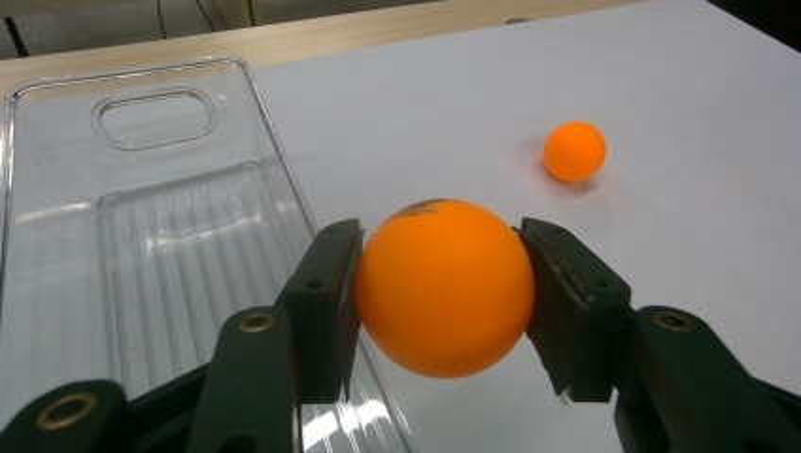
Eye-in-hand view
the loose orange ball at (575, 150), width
Roughly 0.038 m
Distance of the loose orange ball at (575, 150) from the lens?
Roughly 0.263 m
